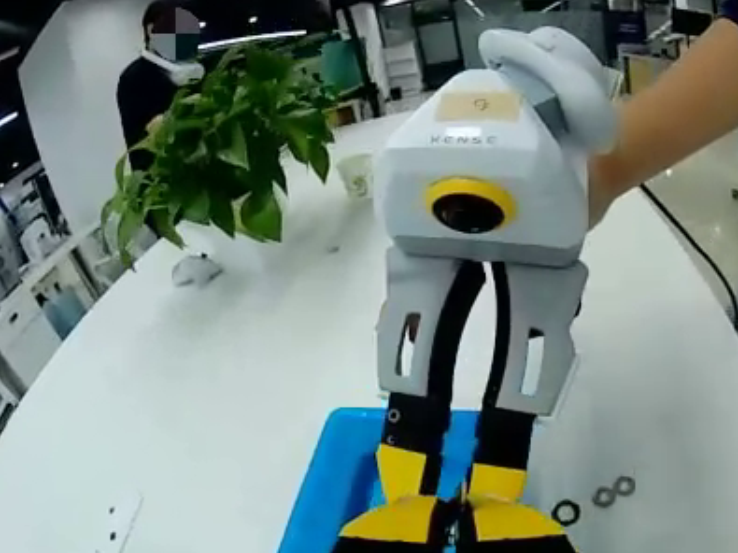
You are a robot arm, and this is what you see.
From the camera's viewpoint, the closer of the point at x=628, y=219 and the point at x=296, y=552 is the point at x=296, y=552.
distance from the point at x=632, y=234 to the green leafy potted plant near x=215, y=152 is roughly 21.1 inches
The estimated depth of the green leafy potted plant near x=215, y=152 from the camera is 17.5 inches.
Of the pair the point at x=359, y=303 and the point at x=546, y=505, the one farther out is the point at x=359, y=303.
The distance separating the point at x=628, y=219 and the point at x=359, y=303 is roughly 15.2 inches.
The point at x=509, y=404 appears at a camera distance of 5.3 inches.
